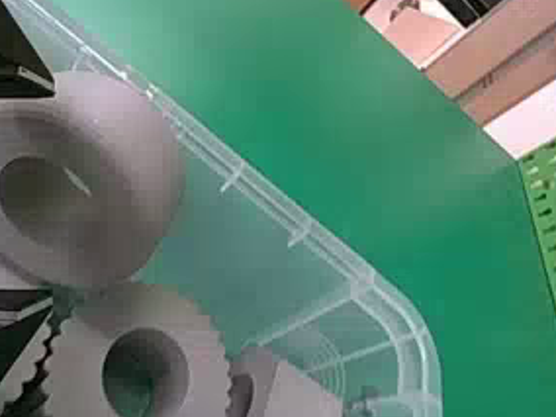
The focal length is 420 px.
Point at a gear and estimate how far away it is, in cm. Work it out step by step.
Pixel: (139, 327)
Edge pixels: (53, 353), (224, 353)
Apparent span = 224 - 53 = 171 px
Physical span ≈ 9.5 cm
Depth = focal length × physical span / apparent span = 420 × 9.5 / 171 = 23.3 cm
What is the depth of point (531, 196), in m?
0.886
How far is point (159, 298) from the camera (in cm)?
24.8
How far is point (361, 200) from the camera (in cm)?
56.0
